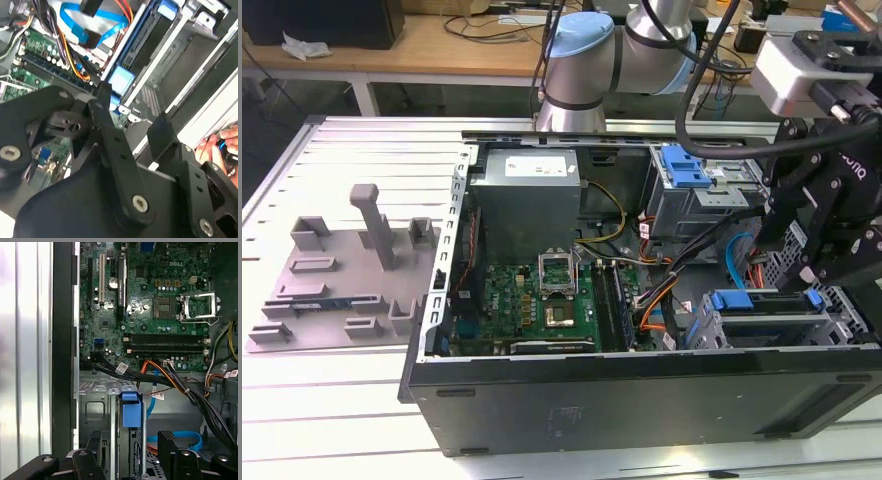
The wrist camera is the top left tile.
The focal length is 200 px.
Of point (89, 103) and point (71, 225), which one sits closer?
point (71, 225)

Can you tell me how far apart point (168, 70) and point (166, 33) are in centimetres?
16.9

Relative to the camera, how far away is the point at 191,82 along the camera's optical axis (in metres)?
0.20

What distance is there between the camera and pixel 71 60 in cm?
29.5

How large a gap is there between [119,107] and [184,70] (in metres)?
0.12

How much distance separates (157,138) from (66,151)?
1.124ft

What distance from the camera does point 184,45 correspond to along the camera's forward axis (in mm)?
331

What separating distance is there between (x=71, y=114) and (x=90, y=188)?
0.04 m

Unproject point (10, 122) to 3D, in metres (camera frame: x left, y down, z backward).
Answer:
(0.040, 0.001, -0.073)

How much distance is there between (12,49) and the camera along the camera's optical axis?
0.35 m

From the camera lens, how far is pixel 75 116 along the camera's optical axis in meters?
0.10

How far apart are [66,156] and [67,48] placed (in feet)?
0.80

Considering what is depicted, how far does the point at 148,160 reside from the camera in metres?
0.24

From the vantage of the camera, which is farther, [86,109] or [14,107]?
[86,109]

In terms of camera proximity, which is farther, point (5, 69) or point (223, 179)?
point (5, 69)

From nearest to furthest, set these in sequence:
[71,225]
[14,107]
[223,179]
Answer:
[71,225] → [14,107] → [223,179]

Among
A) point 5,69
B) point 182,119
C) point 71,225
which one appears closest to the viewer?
point 71,225

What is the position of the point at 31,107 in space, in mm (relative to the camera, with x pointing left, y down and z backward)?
(38, -5, -84)

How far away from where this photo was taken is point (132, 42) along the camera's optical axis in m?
0.20

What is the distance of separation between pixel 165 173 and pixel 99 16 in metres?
0.19

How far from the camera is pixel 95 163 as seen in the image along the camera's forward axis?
79 millimetres

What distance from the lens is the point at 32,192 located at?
0.06 metres

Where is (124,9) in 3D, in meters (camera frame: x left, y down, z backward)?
(-0.007, -0.130, -0.230)
